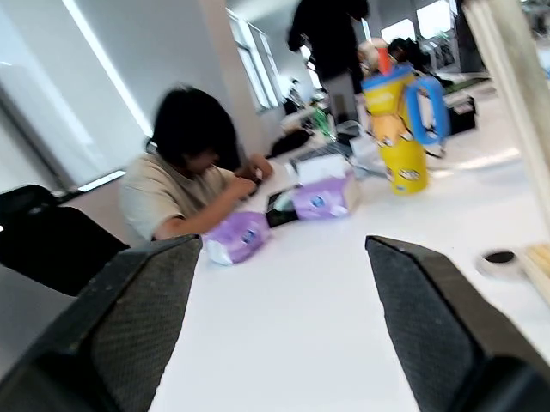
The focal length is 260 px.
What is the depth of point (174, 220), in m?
0.743
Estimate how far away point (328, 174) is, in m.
0.545
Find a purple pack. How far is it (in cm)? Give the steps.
Location: (235, 239)
Edges: (210, 258), (264, 217)
Apparent size = √((264 − 210)² + (258 − 217)²) = 68 px
Real size ≈ 14.0 cm
Distance from the camera = focal length × real size ÷ apparent size = 260 × 14.0 ÷ 68 = 53.5 cm
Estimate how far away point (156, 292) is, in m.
0.068
